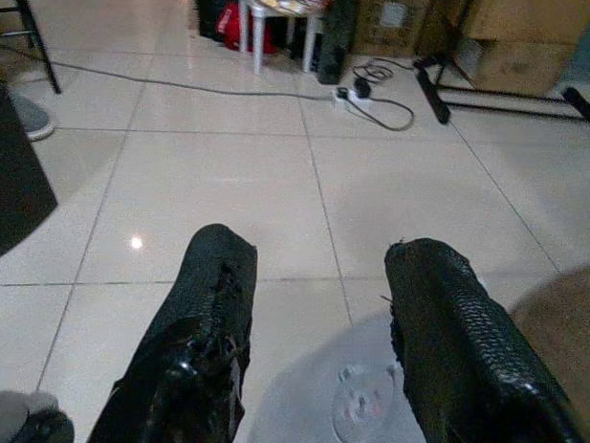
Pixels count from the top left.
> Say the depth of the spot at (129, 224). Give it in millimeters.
Estimated at 930 millimeters.
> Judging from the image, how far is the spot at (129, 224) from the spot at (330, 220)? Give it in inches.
It's about 19.2 inches.
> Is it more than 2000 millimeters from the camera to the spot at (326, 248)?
No.
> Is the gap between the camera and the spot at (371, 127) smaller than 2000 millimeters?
Yes.
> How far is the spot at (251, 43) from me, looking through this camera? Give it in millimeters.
Its depth is about 1583 millimeters.
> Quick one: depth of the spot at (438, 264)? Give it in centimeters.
Looks like 7.9 centimeters.
